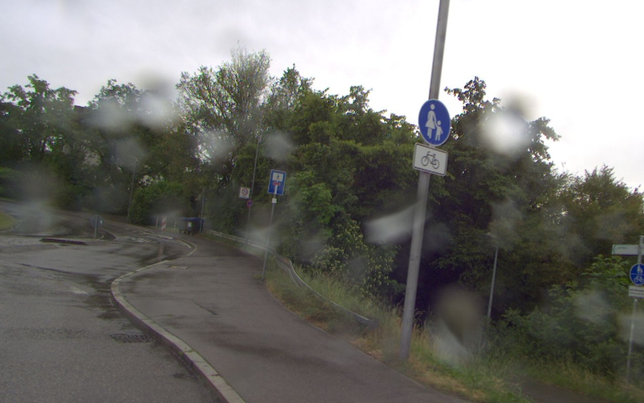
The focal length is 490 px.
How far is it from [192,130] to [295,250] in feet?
86.7

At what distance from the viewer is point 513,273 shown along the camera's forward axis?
16.1 metres

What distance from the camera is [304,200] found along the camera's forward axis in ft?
44.4

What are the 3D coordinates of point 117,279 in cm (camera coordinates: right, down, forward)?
(-465, 175, 1168)

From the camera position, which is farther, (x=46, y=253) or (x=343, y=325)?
(x=46, y=253)

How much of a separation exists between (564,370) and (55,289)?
36.7 ft

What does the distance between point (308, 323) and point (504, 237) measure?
31.5 ft

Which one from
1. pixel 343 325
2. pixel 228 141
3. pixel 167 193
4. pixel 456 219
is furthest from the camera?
pixel 167 193

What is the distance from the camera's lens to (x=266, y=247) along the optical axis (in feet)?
85.0

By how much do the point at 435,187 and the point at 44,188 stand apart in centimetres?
6174

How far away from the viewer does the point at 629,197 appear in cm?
1533

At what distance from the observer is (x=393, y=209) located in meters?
18.8

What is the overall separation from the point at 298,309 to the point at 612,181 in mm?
11974

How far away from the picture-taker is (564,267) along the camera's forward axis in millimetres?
13784

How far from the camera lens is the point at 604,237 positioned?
47.4 ft

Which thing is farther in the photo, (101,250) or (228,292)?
(101,250)

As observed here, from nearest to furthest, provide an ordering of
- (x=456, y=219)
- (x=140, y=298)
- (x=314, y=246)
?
(x=140, y=298) → (x=314, y=246) → (x=456, y=219)

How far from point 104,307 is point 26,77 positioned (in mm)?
75084

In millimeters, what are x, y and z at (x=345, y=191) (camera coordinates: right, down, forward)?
(730, -282, 14320)

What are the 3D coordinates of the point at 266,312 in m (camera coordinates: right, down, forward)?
(-1.00, 1.96, 8.96)

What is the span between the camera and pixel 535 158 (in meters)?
18.7

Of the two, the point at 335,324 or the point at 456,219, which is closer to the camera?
the point at 335,324

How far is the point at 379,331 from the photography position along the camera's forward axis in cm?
742
